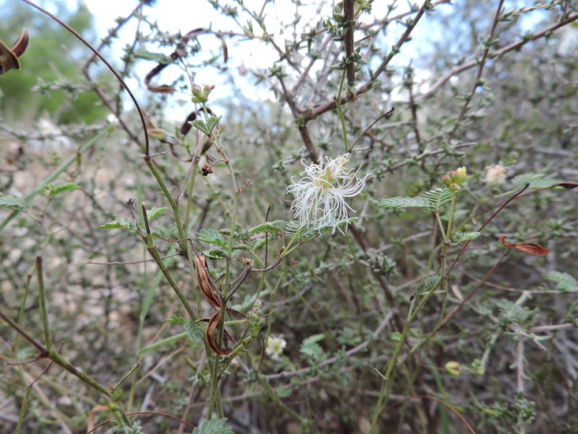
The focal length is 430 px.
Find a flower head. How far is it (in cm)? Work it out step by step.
Position in the image: (325, 192)
Edges: (300, 223), (348, 154)
Size in pixels = √((348 - 300)² + (223 - 154)²) = 84 px
Physical size ≈ 3.3 cm
Depth = focal length · physical size / size in pixels = 430 · 3.3 / 84 = 16.9 cm
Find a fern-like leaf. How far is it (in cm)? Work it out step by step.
Position in the image: (406, 203)
Edges: (379, 203), (433, 203)
Size in pixels = 433 - 379 = 54 px
Physical size ≈ 1.9 cm
Depth = focal length · physical size / size in pixels = 430 · 1.9 / 54 = 15.1 cm
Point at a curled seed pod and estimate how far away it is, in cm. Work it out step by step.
Position in the image: (206, 281)
Edges: (196, 256), (218, 308)
Size in pixels = √((218 - 196)² + (308 - 256)²) = 56 px
Physical size ≈ 1.8 cm
Depth = focal length · physical size / size in pixels = 430 · 1.8 / 56 = 13.8 cm
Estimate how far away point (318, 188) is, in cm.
16.2
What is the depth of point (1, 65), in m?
0.15
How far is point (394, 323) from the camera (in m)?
0.23
